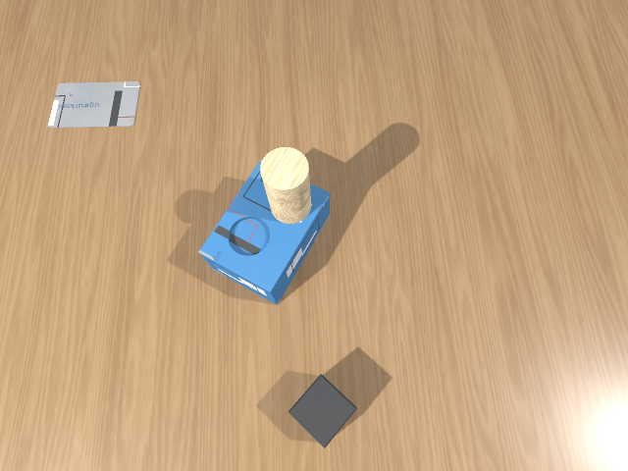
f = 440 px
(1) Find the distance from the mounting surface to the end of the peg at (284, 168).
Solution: roughly 59 millimeters
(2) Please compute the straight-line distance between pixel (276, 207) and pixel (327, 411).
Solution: roughly 149 millimeters
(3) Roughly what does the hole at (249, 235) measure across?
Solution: roughly 32 millimeters
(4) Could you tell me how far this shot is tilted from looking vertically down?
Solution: roughly 20°
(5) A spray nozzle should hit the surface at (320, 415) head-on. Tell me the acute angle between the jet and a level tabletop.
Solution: roughly 90°
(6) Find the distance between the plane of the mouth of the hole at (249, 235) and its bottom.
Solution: roughly 5 millimeters
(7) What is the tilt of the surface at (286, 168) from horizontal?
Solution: roughly 0°
